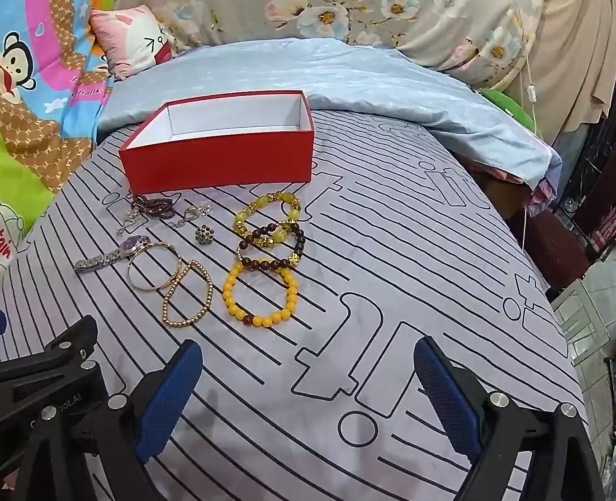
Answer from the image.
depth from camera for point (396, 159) The depth is 0.38m.
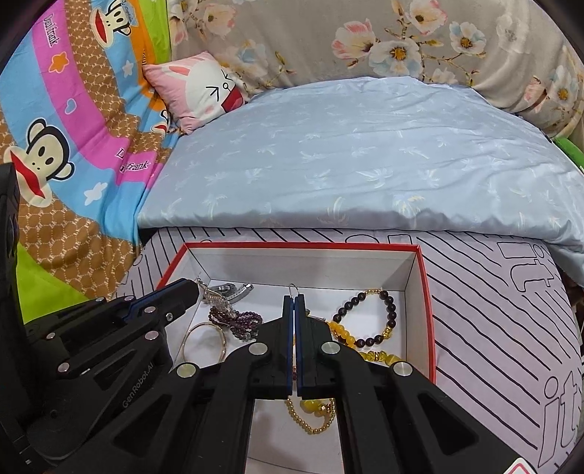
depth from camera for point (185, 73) The depth is 0.61m.
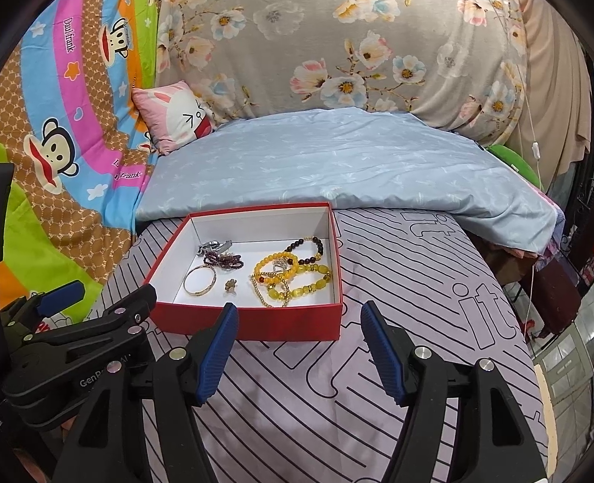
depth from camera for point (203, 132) The depth is 0.96m.
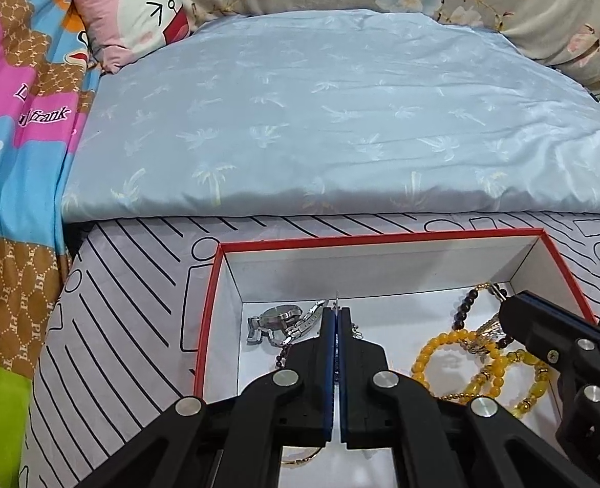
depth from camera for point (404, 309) The depth is 0.22m.
